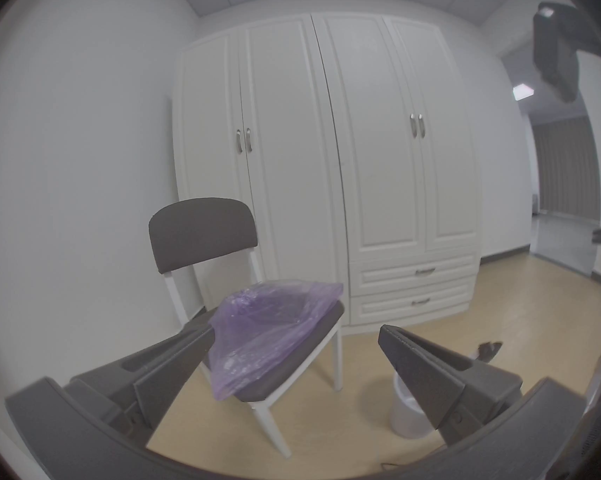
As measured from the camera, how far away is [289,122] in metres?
0.702

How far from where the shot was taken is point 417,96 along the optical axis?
63.1 centimetres

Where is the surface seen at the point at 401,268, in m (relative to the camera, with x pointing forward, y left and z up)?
(0.815, -0.489, -0.137)

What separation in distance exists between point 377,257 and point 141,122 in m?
1.264

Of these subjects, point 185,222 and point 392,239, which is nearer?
point 185,222

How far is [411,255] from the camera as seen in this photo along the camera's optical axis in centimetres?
79.8

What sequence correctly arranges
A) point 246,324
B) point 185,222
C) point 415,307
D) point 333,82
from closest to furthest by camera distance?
point 246,324
point 185,222
point 333,82
point 415,307

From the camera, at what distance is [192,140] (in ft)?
2.401

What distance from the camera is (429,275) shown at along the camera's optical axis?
812 millimetres

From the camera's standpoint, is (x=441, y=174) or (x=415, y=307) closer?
(x=441, y=174)

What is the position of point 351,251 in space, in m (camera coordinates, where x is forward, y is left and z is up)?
(0.813, -0.230, -0.053)

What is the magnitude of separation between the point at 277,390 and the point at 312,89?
3.442 feet

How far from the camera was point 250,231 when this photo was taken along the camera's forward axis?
695 millimetres

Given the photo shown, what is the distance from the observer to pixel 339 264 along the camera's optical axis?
82.9cm

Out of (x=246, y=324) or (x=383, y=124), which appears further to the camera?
(x=383, y=124)

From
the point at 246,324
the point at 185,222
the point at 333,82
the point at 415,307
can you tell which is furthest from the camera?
the point at 415,307

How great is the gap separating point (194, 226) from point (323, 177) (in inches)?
21.10

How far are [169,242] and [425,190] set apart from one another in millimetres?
1026

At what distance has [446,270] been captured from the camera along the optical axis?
80.0 cm

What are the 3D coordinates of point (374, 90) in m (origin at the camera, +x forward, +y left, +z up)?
(0.643, -0.341, 0.674)

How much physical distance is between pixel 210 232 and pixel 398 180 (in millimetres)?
794

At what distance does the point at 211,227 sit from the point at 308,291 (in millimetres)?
374

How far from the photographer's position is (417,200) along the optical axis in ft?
2.447
